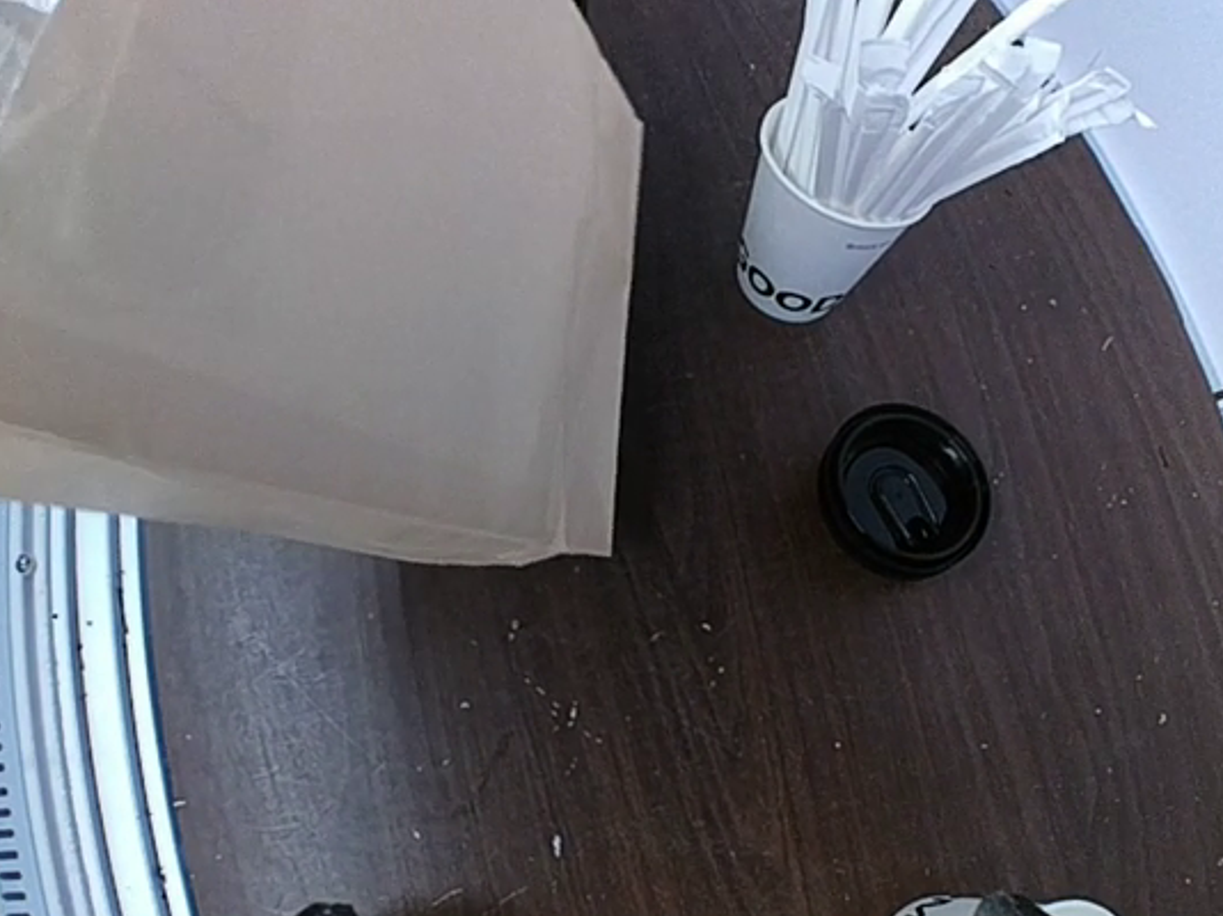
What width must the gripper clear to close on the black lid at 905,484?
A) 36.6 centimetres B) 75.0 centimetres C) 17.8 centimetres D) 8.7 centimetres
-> D
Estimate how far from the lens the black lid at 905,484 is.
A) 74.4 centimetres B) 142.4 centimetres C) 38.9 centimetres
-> C
